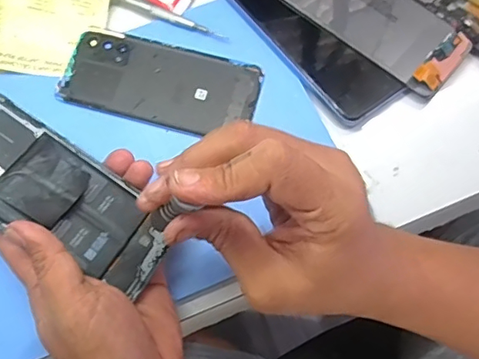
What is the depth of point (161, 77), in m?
0.404
